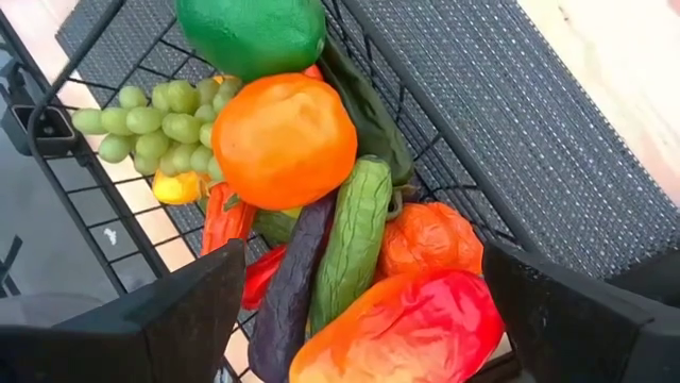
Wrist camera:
Vertically, in the tool's frame, how far is it from the tool tip's line to the green round fruit located at (x=258, y=38) in centimeters? No need to be exact.
7 cm up
Is the round orange toy fruit located at (x=284, y=132) within 2 cm of the gripper's line of approach? Answer yes or no.
no
Which way should I jog the tool to line it up with the green round fruit located at (x=258, y=38), left or right?
left
how far ahead of the gripper tips is the round orange toy fruit located at (x=284, y=132) along its axis
[centimeters] No need to be exact.
6 cm
